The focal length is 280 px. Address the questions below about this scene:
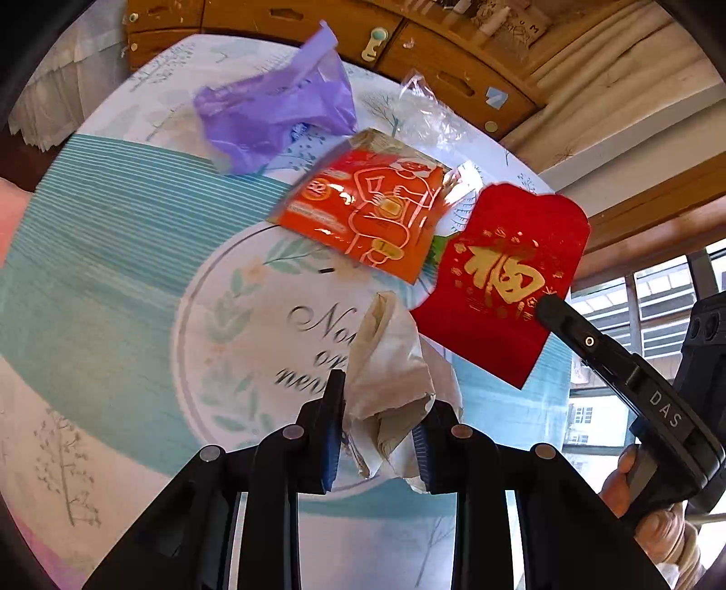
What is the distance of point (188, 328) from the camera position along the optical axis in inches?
5.31

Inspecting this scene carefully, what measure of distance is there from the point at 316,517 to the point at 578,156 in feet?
2.10

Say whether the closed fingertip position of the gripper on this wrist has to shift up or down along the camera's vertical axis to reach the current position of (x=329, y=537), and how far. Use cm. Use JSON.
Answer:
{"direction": "down", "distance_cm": 11.5}

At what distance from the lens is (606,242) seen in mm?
371

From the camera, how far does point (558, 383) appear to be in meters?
0.24

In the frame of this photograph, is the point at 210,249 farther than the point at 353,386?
Yes

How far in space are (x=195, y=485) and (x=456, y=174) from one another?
0.941ft

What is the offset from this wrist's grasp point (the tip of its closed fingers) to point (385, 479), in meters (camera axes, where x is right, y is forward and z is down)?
(0.009, 0.029, 0.076)

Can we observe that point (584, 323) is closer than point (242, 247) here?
Yes

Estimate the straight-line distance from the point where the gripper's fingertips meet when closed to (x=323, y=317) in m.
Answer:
0.06

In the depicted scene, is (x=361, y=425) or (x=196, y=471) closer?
(x=196, y=471)

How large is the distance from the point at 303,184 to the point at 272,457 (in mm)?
170

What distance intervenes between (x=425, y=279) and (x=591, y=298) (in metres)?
0.57

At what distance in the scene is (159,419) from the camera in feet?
0.38

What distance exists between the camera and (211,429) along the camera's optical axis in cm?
12.9

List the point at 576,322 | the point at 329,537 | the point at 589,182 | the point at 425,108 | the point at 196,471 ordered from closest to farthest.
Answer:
the point at 196,471, the point at 576,322, the point at 329,537, the point at 425,108, the point at 589,182

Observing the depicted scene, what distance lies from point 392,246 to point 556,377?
223 millimetres

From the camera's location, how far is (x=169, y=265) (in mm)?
136

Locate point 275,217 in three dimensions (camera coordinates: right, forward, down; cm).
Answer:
(-6.3, 16.7, -6.1)

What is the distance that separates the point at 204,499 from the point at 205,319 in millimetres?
113

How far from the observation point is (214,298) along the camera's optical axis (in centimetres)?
14.4

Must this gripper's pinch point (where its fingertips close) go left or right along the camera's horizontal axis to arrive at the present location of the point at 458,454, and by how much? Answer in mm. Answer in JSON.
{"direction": "right", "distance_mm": 27}

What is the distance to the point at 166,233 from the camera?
0.14 m

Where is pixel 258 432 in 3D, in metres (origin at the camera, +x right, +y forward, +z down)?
(-0.065, 0.138, 0.070)

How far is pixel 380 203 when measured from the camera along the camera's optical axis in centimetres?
18.4

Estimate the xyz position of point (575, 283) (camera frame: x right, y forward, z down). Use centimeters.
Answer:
(46.0, 50.5, -5.9)

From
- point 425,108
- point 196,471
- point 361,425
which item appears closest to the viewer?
point 196,471
